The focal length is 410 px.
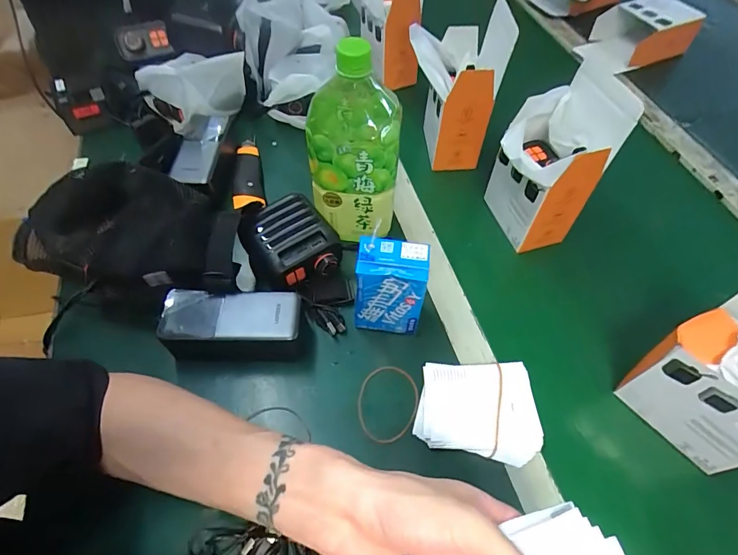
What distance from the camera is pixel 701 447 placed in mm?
361

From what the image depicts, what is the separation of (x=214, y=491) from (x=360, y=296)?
190 millimetres

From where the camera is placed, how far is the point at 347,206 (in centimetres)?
44.8

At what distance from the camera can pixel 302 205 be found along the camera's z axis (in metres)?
0.453

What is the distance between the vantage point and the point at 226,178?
0.518m

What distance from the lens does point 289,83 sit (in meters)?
0.513

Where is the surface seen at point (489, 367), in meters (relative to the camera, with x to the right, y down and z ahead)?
(0.118, 0.088, 0.407)

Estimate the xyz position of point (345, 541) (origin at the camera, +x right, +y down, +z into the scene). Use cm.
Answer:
(-1.3, 14.6, 23.0)

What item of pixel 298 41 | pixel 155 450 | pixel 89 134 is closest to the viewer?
pixel 155 450

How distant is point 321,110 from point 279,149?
0.176m

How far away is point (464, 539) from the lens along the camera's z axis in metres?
0.207

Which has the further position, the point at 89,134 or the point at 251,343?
the point at 89,134

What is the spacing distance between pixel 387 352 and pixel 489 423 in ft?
0.388

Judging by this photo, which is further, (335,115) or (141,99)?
(141,99)

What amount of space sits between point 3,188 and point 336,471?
2018 mm

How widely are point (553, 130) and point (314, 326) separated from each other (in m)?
0.325

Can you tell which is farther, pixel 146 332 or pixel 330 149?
pixel 146 332

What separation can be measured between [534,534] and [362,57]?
0.350 m

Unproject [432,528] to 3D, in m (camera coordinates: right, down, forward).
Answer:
(0.032, 0.128, 0.211)

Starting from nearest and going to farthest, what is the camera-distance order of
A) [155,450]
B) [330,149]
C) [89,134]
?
[155,450]
[330,149]
[89,134]

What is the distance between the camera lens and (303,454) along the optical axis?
0.258 metres

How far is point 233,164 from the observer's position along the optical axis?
1.763ft

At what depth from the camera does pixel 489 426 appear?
1.250ft
